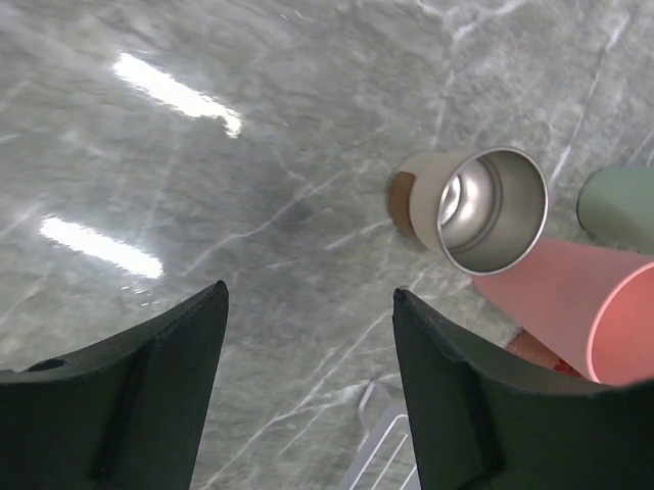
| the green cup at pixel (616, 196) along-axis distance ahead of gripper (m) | 0.159 |
